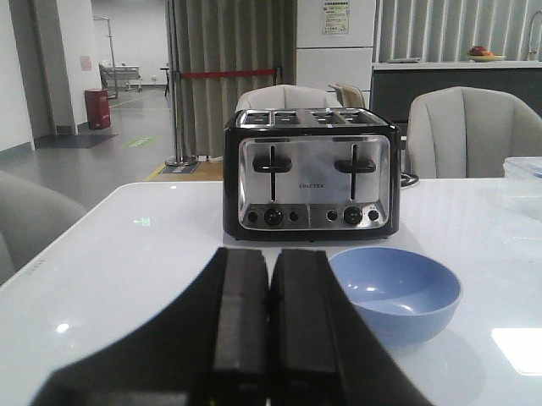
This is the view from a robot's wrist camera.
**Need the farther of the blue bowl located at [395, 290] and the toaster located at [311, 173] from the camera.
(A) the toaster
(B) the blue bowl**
A

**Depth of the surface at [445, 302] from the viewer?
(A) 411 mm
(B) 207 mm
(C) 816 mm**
A

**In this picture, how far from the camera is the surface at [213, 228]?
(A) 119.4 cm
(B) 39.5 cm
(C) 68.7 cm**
C

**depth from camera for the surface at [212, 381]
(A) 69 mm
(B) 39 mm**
A

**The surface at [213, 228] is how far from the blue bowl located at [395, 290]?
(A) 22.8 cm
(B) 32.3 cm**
B

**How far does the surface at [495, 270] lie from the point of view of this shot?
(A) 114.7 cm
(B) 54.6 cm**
B

